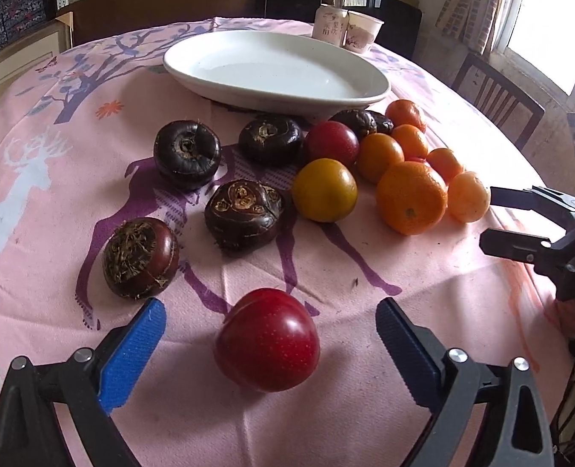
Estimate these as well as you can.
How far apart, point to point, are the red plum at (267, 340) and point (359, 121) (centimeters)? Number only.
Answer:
16.4
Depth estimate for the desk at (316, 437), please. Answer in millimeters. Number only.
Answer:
87
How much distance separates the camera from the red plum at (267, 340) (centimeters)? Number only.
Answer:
7.5
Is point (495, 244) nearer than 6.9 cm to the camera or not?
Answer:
No.
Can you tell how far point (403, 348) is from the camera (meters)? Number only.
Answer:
0.083
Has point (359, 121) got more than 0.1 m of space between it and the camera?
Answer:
Yes.
